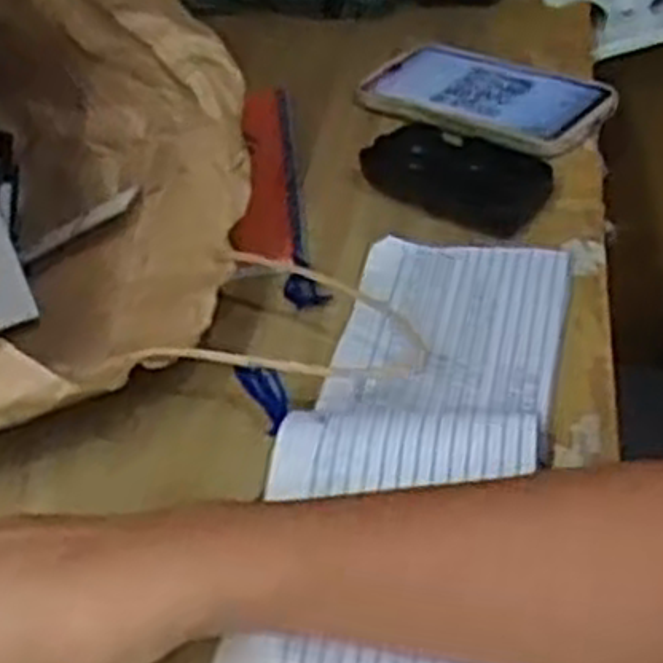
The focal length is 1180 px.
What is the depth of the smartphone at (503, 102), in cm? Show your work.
Edge pixels: (373, 72), (600, 126)
Physical span parallel to the image plane ≈ 14.5 cm
Apparent span = √((600 − 373)² + (126 − 72)²) = 233 px
Depth = focal length × physical span ÷ apparent span = 1180 × 14.5 ÷ 233 = 73.4 cm
